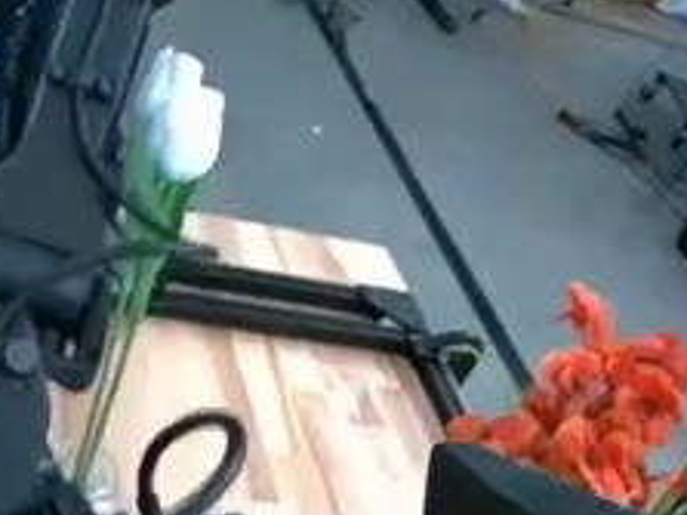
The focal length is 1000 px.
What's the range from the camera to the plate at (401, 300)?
No plate visible
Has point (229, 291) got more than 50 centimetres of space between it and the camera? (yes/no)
Yes
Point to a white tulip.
(174, 118)
